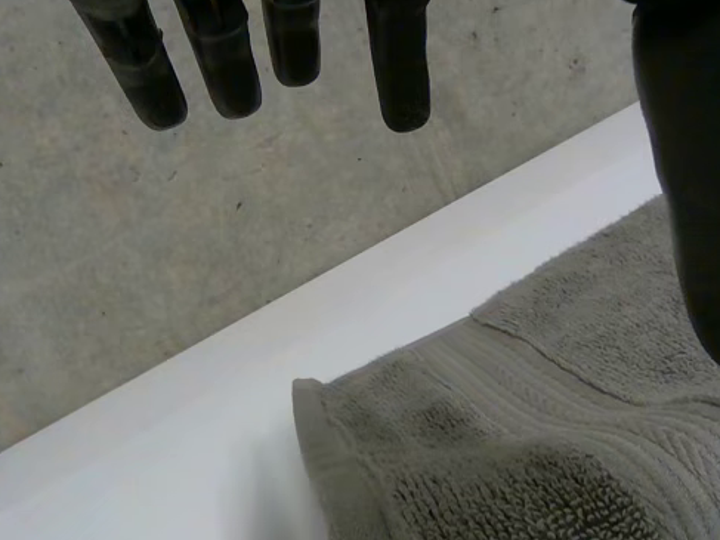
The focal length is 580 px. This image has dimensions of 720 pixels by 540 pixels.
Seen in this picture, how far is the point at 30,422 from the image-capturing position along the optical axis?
0.55 m

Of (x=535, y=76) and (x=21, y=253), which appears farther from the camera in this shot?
(x=535, y=76)

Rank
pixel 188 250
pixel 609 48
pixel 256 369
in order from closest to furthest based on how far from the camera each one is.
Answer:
pixel 256 369
pixel 188 250
pixel 609 48

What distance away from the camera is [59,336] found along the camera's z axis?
1.795ft

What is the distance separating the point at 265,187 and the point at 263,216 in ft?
0.10

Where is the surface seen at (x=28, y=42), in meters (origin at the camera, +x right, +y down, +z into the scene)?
(-0.278, -0.192, 0.508)

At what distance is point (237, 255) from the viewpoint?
58.2cm

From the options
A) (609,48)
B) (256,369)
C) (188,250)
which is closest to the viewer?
(256,369)

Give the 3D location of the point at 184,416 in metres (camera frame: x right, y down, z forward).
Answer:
(-0.132, 0.111, 0.450)

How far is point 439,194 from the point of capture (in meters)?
0.64

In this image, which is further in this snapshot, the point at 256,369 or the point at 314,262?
the point at 314,262

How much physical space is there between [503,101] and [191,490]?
0.51 m

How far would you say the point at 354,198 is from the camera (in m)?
0.61

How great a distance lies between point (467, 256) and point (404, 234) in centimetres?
12.4

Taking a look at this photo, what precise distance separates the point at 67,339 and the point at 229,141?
23.6 cm

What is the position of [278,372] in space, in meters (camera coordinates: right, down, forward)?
(-0.062, 0.079, 0.456)

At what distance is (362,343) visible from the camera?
0.44 meters

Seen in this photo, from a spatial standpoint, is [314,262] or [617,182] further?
[314,262]

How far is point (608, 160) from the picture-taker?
55.8 centimetres

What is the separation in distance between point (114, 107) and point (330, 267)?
0.814ft

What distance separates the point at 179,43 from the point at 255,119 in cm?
9.2

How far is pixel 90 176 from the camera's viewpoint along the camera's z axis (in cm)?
53.6

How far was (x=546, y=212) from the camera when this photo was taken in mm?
512
